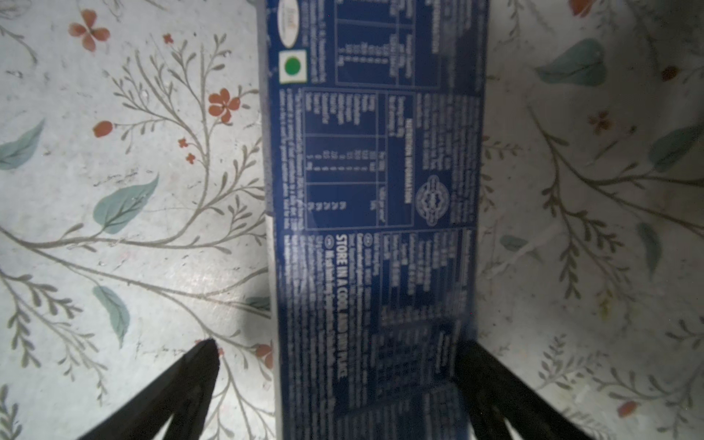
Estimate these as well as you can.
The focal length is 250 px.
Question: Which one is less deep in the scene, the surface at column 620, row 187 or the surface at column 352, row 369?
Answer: the surface at column 352, row 369

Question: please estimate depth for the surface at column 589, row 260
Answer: 4.6 inches

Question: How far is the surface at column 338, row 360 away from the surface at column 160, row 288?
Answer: 3.3 inches

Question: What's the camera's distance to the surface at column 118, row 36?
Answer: 3.9 inches

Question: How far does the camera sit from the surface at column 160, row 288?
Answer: 4.3 inches

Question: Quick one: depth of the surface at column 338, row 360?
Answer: 3.1 inches

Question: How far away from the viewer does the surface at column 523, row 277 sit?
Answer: 4.6 inches

